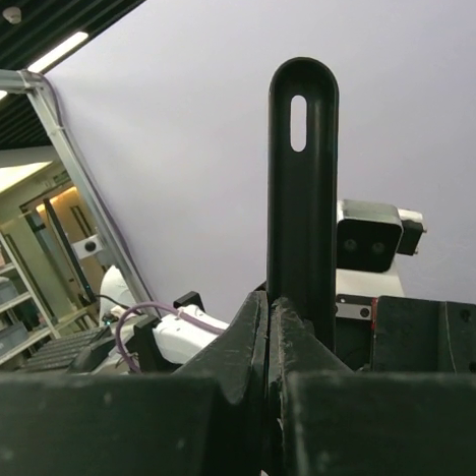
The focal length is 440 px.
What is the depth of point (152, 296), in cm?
96.5
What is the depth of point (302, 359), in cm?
8.7
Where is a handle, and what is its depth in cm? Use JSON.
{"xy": [302, 170], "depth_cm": 13.8}
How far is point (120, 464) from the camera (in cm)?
3.0
